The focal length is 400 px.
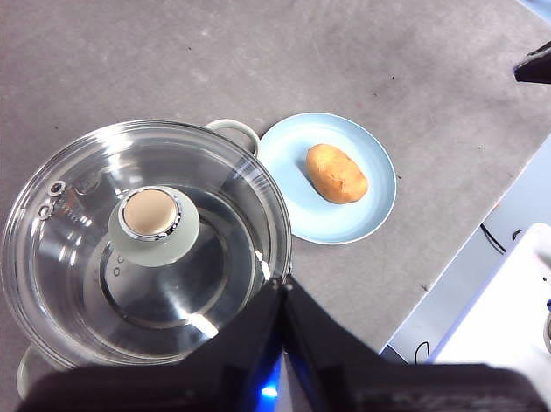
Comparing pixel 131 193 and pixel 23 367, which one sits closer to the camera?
pixel 131 193

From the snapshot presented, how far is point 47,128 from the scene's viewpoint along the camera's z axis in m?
0.53

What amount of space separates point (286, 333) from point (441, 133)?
596 mm

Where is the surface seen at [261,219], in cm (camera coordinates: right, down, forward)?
(-1.4, 1.4, 39.9)

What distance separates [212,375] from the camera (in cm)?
5.6

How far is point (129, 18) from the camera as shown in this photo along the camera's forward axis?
627 millimetres

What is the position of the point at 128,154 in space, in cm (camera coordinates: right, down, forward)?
(-14.3, -5.1, 39.1)

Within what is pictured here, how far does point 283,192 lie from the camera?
0.54 metres

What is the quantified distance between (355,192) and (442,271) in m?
0.17

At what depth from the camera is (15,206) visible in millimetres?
351

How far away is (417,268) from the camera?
531 millimetres

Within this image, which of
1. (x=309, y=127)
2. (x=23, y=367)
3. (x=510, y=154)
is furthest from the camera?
(x=510, y=154)

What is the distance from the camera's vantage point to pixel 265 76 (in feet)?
2.04

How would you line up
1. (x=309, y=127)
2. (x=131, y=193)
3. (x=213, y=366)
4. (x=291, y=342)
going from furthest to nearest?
(x=309, y=127), (x=131, y=193), (x=291, y=342), (x=213, y=366)

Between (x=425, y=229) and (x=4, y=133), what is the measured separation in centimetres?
57.5

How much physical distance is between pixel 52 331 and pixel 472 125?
2.082 feet

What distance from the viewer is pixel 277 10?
0.68m

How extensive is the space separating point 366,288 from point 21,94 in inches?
20.84

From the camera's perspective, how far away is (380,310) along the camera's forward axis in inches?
19.75

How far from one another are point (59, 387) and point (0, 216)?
52.1cm

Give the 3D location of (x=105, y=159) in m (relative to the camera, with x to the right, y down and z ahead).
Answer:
(-0.162, -0.045, 0.383)

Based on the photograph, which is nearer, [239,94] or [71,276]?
[71,276]
